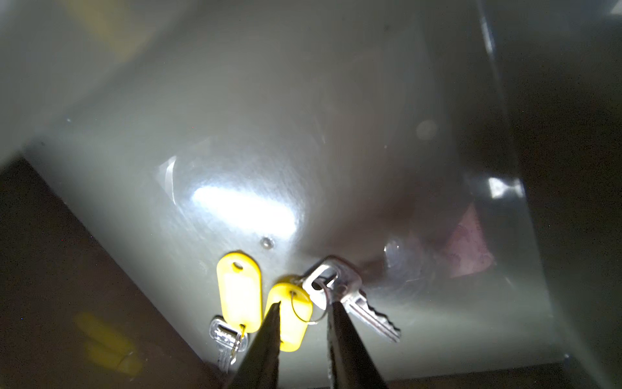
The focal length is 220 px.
**Question:** Say how the jaws should travel, in their own frame, to arrive at the yellow oblong tag at pixel 238,273. In centimeters, please.
**Answer:** left: 3.4 cm, up: 0.7 cm, forward: 1.6 cm

